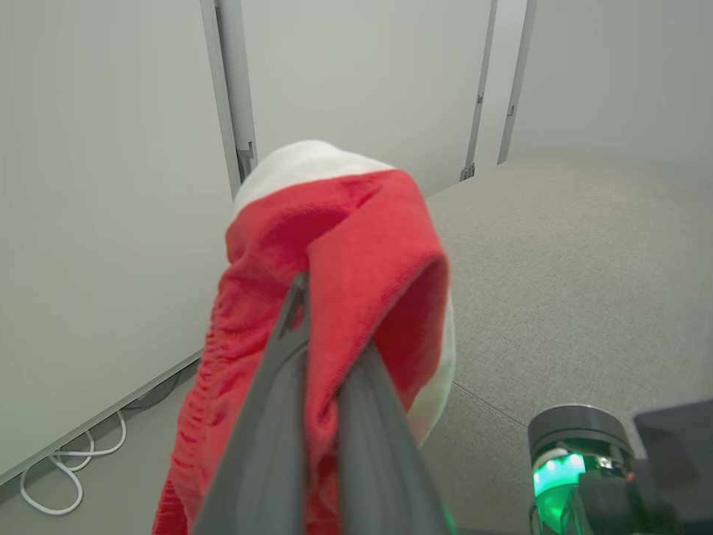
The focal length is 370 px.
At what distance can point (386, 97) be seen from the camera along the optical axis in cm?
99.7

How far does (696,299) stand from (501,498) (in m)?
0.412

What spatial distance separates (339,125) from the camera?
89.4 cm

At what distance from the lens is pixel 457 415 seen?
1.347 feet

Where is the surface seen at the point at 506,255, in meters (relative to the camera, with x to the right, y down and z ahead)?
(0.236, -0.019, 0.584)

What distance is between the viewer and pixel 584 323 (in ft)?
1.509

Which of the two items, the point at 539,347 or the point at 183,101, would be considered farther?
the point at 183,101

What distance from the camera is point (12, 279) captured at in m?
0.478

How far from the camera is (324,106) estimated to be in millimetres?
837

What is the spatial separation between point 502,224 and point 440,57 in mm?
731

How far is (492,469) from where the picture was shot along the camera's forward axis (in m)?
0.389

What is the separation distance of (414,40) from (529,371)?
3.139 feet

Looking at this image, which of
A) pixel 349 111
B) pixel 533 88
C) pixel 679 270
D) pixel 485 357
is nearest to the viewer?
pixel 485 357

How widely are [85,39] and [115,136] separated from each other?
0.441 feet

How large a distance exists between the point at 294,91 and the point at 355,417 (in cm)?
80.9

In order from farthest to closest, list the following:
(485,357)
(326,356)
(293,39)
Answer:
(293,39) → (485,357) → (326,356)

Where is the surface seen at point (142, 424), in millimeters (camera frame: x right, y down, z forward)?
(-452, 335, 733)

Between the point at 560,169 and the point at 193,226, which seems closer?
the point at 193,226

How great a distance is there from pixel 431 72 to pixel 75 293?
1.106 metres

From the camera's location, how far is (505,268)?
55.3 cm

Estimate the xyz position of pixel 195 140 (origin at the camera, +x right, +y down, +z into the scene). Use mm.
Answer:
(-293, -232, 629)

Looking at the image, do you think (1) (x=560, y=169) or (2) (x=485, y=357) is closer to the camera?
(2) (x=485, y=357)

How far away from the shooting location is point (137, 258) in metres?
0.619
